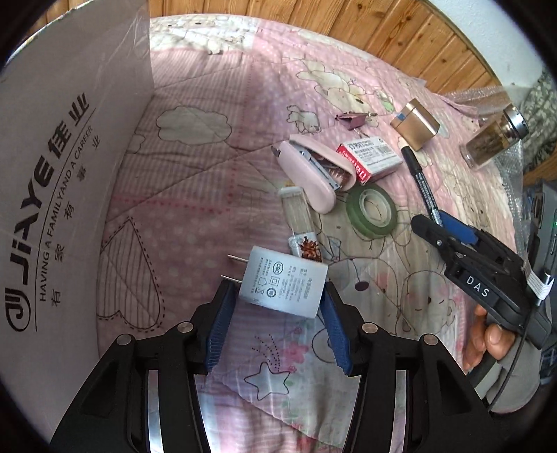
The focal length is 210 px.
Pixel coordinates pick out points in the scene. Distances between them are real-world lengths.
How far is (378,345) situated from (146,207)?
0.146 metres

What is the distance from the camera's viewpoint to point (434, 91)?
394mm

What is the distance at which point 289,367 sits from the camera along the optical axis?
0.371 feet

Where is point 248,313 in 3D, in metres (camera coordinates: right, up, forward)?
(-0.016, -0.048, 0.119)

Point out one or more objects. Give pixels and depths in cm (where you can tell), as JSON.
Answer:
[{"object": "pink quilted bed", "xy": [195, 167], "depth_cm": 13.9}, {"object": "charger plug", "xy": [283, 284], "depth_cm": 10.5}, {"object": "cardboard box", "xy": [62, 195]}]

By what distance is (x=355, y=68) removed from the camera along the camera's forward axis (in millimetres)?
266

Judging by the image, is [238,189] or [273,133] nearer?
[238,189]

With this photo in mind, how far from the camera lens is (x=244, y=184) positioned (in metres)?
0.144

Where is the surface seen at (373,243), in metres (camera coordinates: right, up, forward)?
(0.076, -0.009, 0.156)

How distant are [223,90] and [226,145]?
0.240 feet

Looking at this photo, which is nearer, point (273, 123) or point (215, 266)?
point (215, 266)

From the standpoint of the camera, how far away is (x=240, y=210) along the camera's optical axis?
13.7cm

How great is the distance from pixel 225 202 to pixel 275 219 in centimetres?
3.5

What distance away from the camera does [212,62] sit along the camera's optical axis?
7.23 inches

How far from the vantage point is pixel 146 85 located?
122mm

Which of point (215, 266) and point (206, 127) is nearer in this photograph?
point (215, 266)

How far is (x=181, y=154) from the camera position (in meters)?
0.139
